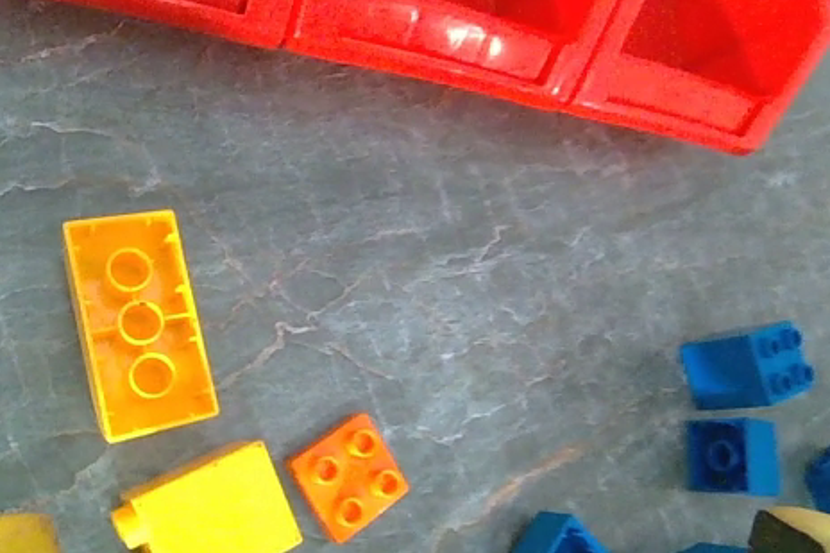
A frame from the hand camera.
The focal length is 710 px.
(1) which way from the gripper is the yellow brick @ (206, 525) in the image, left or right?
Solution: left
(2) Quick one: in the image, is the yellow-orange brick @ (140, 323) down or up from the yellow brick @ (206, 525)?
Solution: up
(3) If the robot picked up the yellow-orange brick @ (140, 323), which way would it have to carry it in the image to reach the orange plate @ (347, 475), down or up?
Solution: down
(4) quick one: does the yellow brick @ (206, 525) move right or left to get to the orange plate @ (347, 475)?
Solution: right
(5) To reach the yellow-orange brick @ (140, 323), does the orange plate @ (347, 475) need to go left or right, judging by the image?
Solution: left
